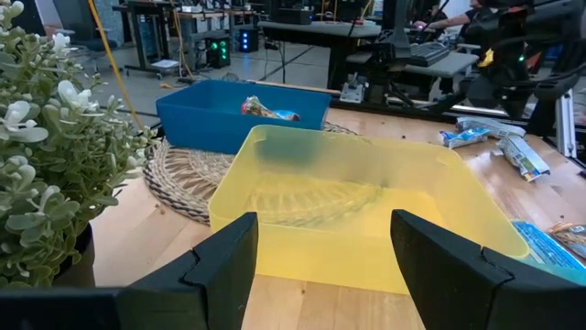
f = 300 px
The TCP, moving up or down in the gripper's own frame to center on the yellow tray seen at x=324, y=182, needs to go 105 mm down.
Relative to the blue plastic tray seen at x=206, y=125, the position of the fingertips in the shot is lower.
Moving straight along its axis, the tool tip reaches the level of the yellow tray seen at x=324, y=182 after 283 mm.
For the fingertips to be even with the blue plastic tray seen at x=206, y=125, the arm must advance 339 mm.
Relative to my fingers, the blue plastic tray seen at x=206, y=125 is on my left.
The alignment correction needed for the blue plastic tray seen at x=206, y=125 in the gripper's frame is 144 mm left and 35 mm down.
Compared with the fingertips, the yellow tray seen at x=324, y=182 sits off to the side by 29 mm right.
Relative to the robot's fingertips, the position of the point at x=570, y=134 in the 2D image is higher.
